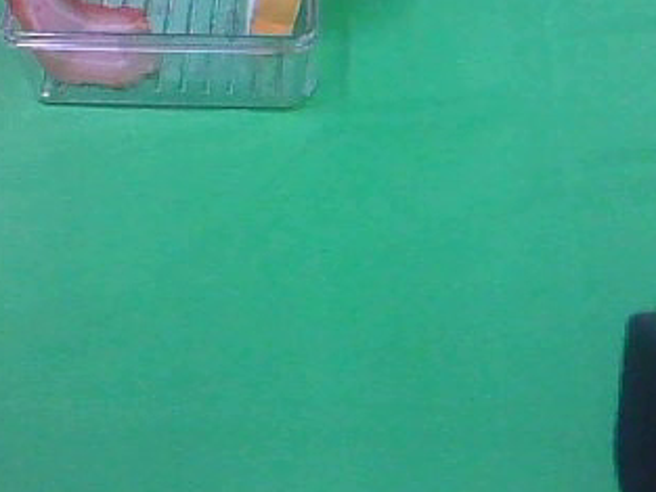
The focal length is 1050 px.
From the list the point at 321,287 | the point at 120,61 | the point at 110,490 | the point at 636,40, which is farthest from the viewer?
the point at 636,40

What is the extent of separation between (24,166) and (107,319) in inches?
3.34

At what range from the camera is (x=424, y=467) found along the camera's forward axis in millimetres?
372

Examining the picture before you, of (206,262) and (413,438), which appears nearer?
(413,438)

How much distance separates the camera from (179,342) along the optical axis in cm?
39.4

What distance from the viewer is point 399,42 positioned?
1.581 ft

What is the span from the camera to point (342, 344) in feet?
1.30

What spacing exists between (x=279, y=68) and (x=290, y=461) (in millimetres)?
167

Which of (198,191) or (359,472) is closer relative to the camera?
(359,472)

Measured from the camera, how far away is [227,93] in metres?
0.45

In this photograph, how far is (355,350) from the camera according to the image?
0.40 metres

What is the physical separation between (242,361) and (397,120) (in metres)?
0.13

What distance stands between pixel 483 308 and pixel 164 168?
0.468 feet

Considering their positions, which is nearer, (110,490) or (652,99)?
(110,490)

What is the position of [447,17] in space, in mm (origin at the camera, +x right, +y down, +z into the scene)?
(57, -108, 491)

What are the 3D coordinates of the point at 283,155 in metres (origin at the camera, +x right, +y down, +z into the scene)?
(-0.019, -0.038, 0.443)

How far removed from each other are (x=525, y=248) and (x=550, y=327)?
0.116 ft

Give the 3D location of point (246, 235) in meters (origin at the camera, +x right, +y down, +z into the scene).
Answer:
(-0.033, -0.004, 0.420)

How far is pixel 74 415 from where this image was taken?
0.38 m

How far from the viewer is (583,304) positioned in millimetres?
408

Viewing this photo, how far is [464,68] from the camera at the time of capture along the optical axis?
474 millimetres

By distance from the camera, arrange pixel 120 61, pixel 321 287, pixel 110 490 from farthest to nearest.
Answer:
pixel 120 61 > pixel 321 287 > pixel 110 490

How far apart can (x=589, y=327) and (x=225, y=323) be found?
0.14 m
